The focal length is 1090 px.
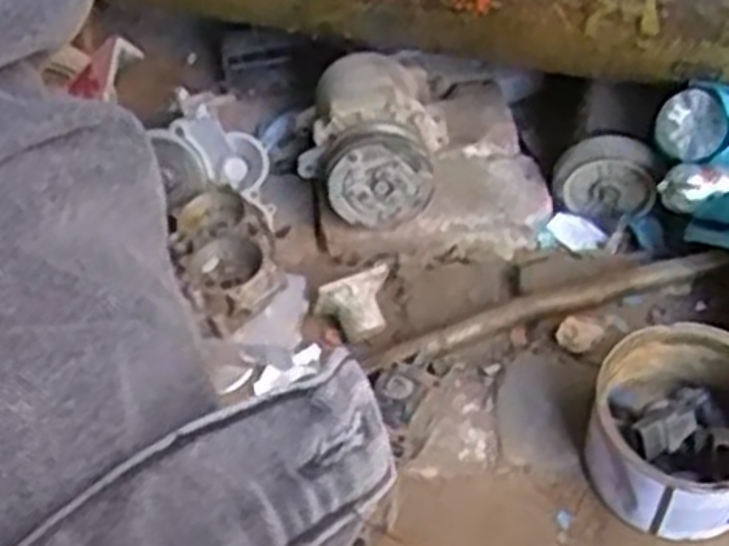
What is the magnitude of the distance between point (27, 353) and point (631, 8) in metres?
0.766

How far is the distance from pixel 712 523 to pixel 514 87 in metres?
0.524

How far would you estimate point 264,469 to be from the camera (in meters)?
0.261

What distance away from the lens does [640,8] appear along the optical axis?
915 mm

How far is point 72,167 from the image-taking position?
0.967 ft

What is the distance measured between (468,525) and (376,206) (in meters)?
0.305

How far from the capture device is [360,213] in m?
1.019

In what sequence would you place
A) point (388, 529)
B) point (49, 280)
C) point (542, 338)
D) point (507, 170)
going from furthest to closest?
point (507, 170), point (542, 338), point (388, 529), point (49, 280)

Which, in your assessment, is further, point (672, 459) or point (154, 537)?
point (672, 459)

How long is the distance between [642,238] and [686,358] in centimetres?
19.6

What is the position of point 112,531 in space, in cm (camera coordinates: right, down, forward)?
(-5.0, 5.2, 22.6)

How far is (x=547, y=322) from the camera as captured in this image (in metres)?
0.996

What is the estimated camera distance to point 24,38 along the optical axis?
0.968 ft

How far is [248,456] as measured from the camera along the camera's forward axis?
10.21 inches

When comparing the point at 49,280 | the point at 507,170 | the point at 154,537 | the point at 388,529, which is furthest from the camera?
the point at 507,170

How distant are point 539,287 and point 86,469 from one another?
0.825 meters

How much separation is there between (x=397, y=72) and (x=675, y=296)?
348 mm

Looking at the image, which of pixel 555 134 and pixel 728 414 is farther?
pixel 555 134

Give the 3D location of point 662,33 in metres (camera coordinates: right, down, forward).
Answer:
(0.268, -0.217, 0.956)

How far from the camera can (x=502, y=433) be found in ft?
3.077

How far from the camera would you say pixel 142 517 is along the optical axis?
23.0 centimetres

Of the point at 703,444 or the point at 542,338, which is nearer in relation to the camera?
the point at 703,444

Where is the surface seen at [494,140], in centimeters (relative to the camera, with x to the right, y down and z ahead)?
(13.7, -13.9, 113.4)
